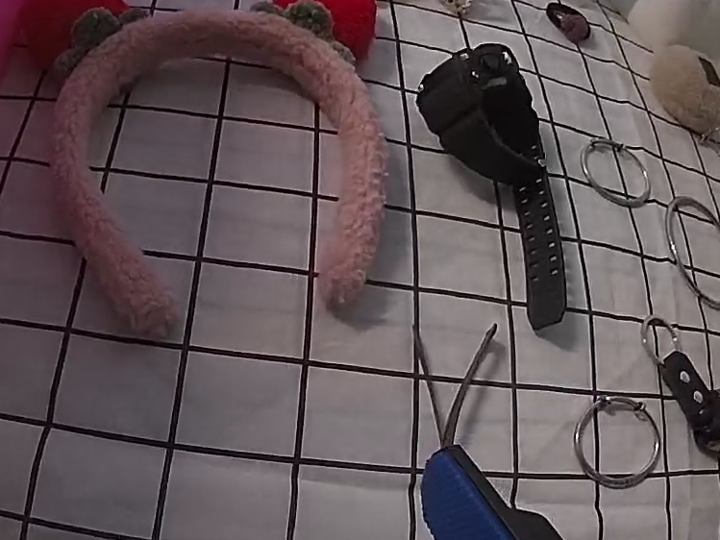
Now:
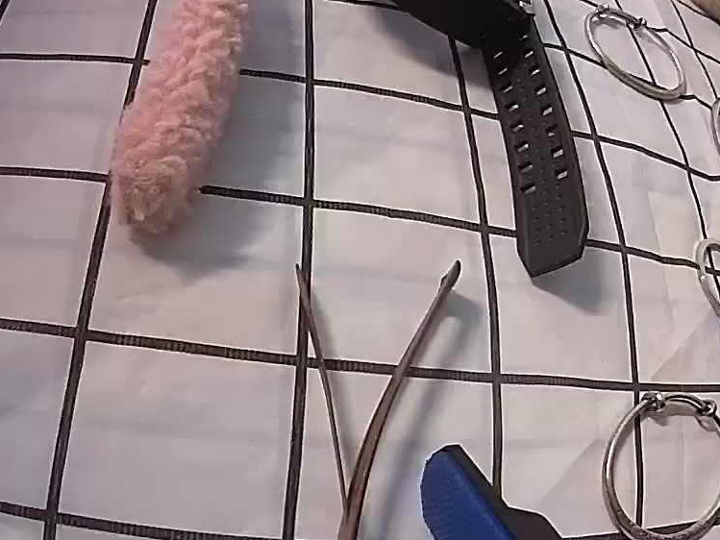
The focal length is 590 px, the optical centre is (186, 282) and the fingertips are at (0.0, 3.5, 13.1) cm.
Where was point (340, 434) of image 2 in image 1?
[438, 413]
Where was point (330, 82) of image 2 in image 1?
[424, 212]
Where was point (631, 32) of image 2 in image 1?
[614, 154]
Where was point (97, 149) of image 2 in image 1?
[300, 254]
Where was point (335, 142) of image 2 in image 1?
[428, 251]
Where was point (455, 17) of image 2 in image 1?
[499, 172]
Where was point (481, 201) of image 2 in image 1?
[507, 286]
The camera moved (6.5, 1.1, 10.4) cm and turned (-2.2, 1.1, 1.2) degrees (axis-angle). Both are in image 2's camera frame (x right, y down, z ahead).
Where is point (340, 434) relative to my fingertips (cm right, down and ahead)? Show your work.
Match in image 1: (438, 413)
Lens distortion: too large to triangulate
Estimated depth ≈ 11.6 cm
Right of the camera ≈ 3.2 cm
Down from the camera ≈ 3.1 cm
From the fingertips = (right, down, depth) - fingertips = (3.2, 3.1, 11.6) - (0.0, 3.5, 13.1) = (3.2, -0.4, -1.5) cm
Would closing now pinch that exact spot? maybe
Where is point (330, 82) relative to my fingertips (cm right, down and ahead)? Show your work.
Match in image 1: (424, 212)
Lens distortion: noticeable, but triangulation still works here
With the camera's turn undone = (424, 212) rotated by (2.2, -1.1, -1.2) degrees = (410, 185)
Parallax in y = 185 - 82 = 103 px
Pixels from centre = 185 - 282 = -97 px
Depth = (focal length × move down - pixels from centre × move ahead) / parallax = (590 × 1.1 - (-97) × 10.4) / 103 = (649 - (-1008.8)) / 103 = 1657.8 / 103 = 16.1 cm
Right of the camera ≈ 4.2 cm
Down from the camera ≈ -5.8 cm
From the fingertips = (right, down, depth) - fingertips = (4.2, -5.8, 16.1) - (0.0, 3.5, 13.1) = (4.2, -9.3, 3.0) cm
Would closing now pinch that exact spot? no
